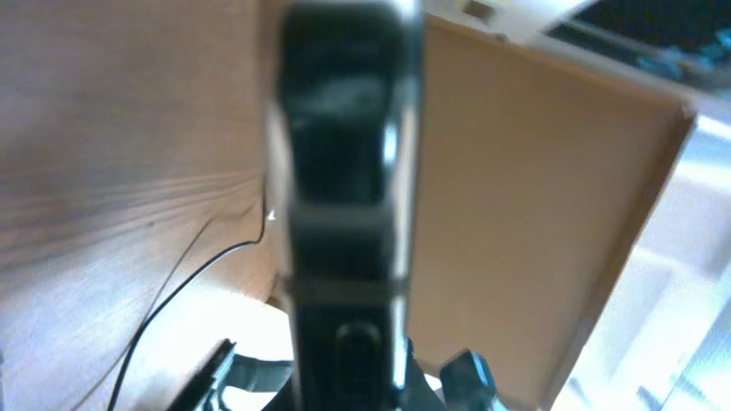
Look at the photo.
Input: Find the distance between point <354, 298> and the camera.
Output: Roughly 6.5 centimetres from the viewpoint.
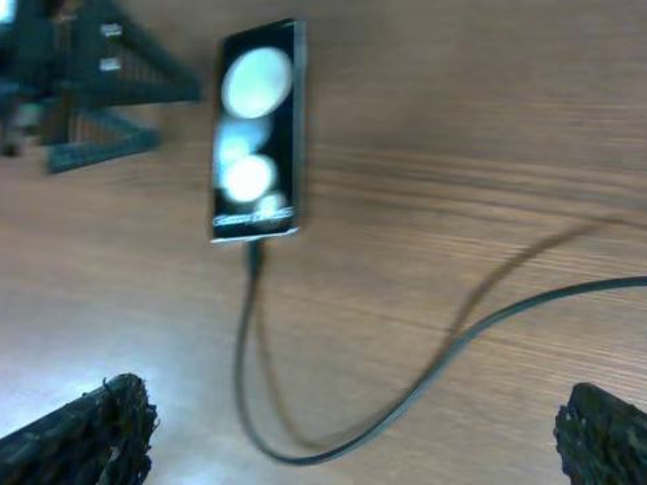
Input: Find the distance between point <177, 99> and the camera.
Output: Roughly 28.6 centimetres from the viewpoint.
